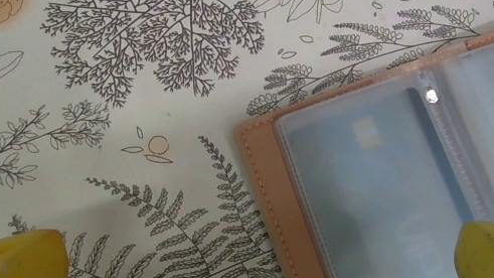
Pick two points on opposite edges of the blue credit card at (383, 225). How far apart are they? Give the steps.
Actual size ≈ 5.7 cm
Opposite edges: (319, 248), (464, 197)
Size in pixels = √((464 - 319)² + (248 - 197)²) = 154 px
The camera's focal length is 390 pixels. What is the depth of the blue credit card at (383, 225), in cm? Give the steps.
Depth = focal length × actual size / size in pixels = 390 × 5.7 / 154 = 14.4 cm
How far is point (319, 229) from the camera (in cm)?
13.9
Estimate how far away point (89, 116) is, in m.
0.15
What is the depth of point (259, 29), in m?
0.16
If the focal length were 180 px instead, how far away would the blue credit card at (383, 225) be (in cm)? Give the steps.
Depth = focal length × actual size / size in pixels = 180 × 5.7 / 154 = 6.7 cm
